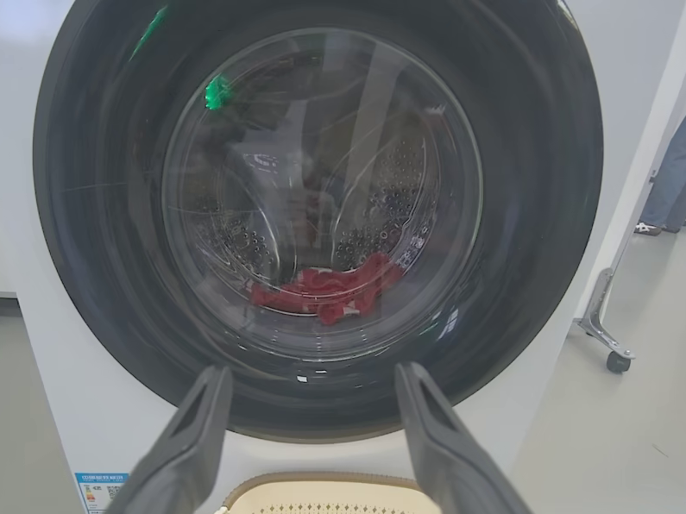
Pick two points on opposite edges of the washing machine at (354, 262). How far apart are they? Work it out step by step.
Physical span ≈ 48.5 cm
Opposite edges: (10, 262), (579, 262)
Span in the image = 579 − 10 = 569 px
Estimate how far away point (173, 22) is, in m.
0.29
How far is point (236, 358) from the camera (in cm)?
41.2
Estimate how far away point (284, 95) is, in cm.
36.1
